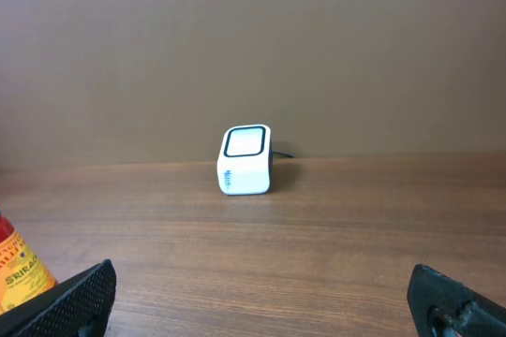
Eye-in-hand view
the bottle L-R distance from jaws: left 0.228 metres
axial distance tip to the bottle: 0.131 metres
